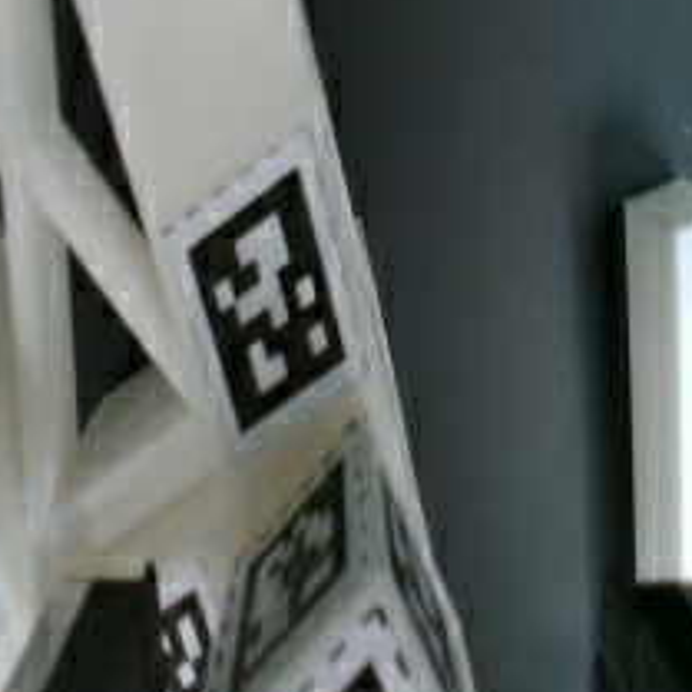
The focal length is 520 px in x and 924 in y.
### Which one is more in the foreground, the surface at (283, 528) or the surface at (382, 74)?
The surface at (283, 528).

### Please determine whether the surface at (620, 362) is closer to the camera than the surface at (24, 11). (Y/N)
N

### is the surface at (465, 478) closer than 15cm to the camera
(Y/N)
N

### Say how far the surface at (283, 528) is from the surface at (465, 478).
I get 13.1cm.

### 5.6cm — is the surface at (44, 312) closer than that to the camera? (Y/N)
N

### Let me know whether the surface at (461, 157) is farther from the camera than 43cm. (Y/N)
N

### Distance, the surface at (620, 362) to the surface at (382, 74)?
I get 10.9cm.

